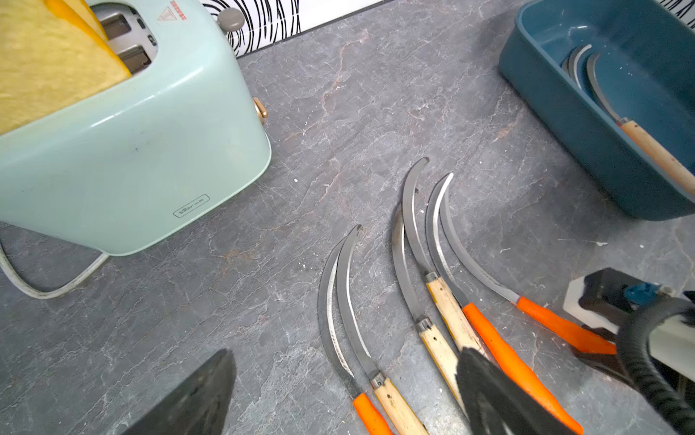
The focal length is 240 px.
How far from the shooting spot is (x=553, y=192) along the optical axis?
34.6 cm

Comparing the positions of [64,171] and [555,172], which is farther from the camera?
[555,172]

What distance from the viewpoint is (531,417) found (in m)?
0.061

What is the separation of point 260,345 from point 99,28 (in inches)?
11.80

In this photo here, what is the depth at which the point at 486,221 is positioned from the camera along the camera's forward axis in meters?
0.327

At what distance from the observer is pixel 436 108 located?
38.6 centimetres

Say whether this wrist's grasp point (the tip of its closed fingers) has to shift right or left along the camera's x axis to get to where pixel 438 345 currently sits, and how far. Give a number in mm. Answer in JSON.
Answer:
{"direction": "right", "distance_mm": 99}

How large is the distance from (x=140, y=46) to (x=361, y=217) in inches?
10.13

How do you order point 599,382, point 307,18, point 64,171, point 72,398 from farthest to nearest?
point 307,18
point 599,382
point 72,398
point 64,171

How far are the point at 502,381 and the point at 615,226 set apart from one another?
41.5 cm

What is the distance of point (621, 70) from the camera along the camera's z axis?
16.56 inches

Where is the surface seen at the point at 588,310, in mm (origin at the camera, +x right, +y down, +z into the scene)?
(203, 71, 203)

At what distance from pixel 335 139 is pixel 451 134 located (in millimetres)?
177

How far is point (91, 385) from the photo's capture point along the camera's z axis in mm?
251

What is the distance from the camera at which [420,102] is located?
0.389 metres

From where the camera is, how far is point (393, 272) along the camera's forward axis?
0.300 m

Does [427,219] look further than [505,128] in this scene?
No

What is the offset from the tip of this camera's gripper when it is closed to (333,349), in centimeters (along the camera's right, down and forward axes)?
(-1.3, 8.5, 17.4)

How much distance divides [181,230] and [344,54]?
362mm

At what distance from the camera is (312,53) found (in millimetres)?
413

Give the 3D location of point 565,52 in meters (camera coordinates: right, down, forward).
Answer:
(0.391, -0.276, 0.431)

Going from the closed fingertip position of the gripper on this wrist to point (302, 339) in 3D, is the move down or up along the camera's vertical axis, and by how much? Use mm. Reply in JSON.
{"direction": "down", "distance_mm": 75}

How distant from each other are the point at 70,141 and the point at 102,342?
0.704 feet

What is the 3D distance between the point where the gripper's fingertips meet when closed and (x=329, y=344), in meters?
0.194

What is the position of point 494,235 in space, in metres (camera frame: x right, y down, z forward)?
(0.197, 0.020, 0.321)

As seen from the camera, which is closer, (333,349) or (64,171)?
(64,171)

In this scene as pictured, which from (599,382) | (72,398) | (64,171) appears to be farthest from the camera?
(599,382)
